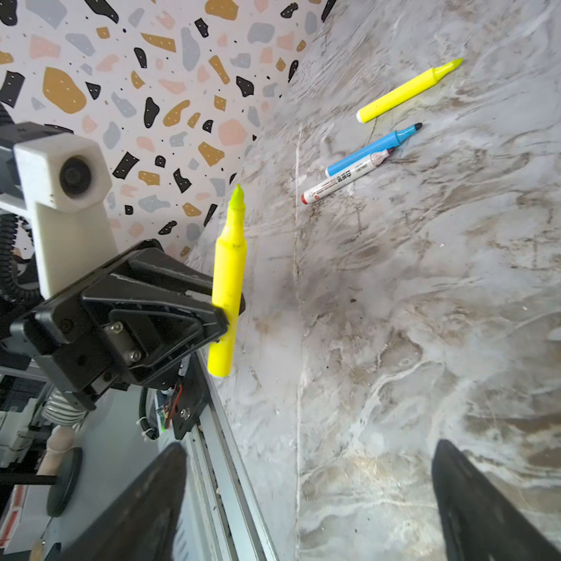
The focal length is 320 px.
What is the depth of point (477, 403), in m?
0.193
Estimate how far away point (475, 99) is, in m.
0.285
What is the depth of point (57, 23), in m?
0.514
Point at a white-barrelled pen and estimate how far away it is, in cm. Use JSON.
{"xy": [370, 162], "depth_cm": 33.7}
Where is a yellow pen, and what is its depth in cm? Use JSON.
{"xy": [433, 75], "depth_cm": 32.3}
